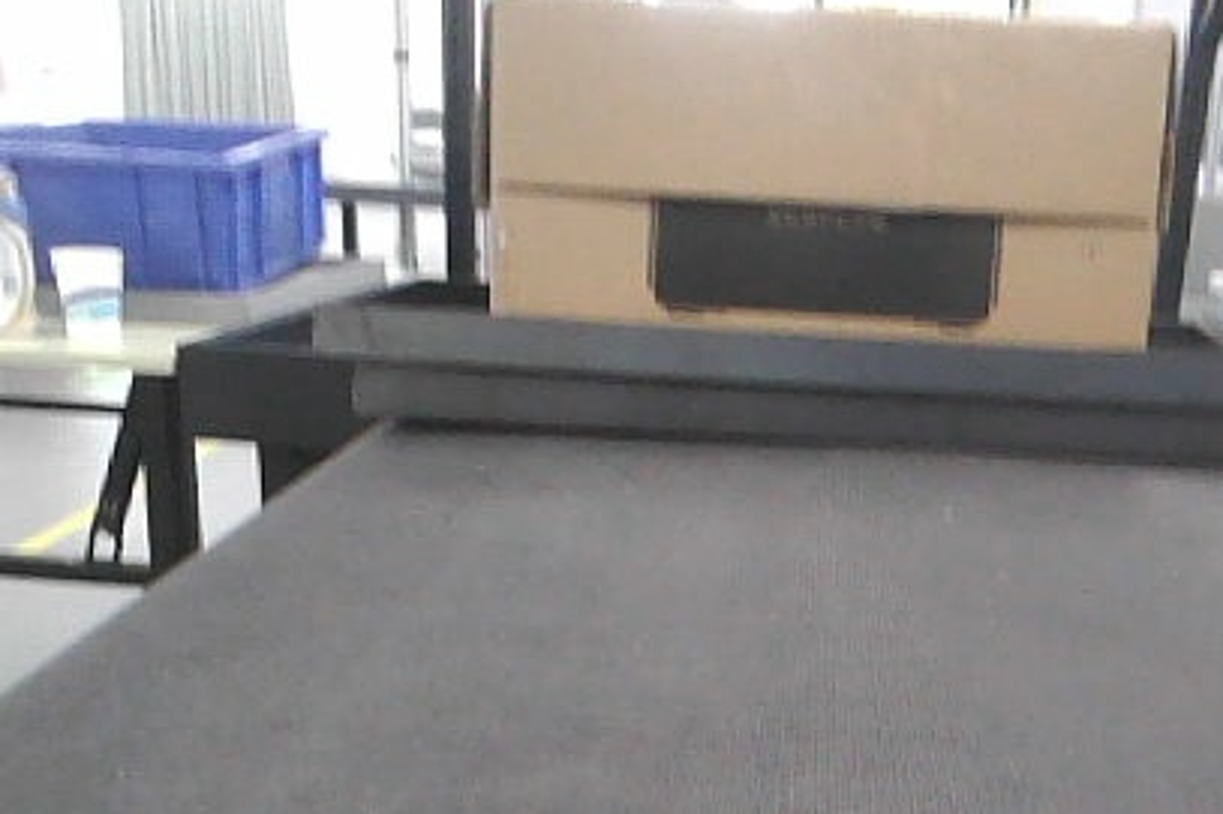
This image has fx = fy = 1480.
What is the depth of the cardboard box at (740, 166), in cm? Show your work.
Actual span ≈ 45.5 cm
Edge pixels: (489, 153), (1161, 189)
Apparent span = √((1161 - 489)² + (189 - 153)²) = 673 px
Distance from the camera = focal length × actual span / apparent span = 1480 × 45.5 / 673 = 100.1 cm
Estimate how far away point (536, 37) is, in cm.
96.3
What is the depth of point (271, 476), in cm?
137.3
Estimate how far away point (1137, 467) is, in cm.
100.1
